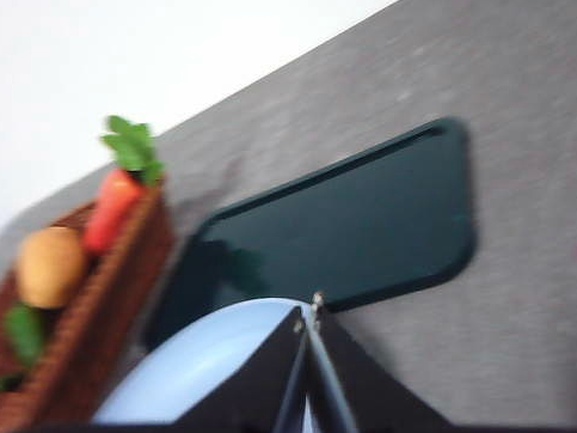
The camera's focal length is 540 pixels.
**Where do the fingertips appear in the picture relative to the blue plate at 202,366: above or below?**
Above.

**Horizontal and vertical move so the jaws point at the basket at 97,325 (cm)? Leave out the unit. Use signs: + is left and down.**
[+15.1, +14.1]

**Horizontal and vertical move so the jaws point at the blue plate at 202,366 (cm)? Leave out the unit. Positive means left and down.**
[+6.8, +14.4]

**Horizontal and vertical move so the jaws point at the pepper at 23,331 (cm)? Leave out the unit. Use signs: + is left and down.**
[+24.0, +18.5]

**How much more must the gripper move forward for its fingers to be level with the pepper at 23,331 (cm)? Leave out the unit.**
27.7

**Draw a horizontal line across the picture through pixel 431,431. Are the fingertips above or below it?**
Above.

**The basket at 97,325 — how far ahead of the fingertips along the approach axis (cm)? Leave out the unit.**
21.8

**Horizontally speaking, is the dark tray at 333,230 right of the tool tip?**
Yes.

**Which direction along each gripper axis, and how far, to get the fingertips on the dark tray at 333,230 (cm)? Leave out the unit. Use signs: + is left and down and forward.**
[-1.9, +7.7, +24.2]

